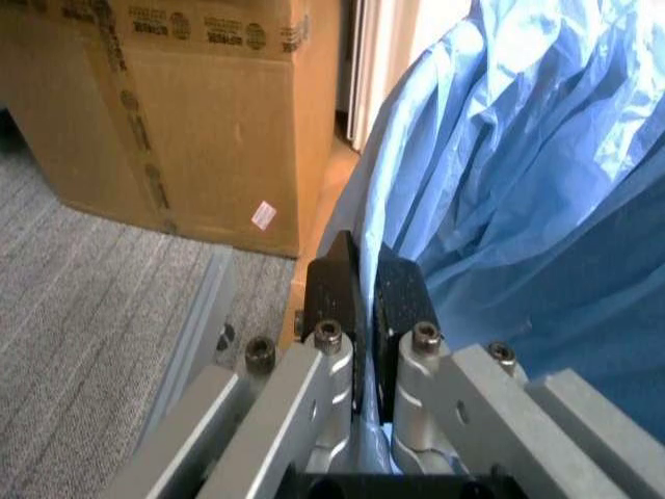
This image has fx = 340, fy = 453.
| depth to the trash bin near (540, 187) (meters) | 0.194 |
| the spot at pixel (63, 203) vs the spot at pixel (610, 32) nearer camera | spot at pixel (610, 32) |
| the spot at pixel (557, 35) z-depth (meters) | 0.150 |
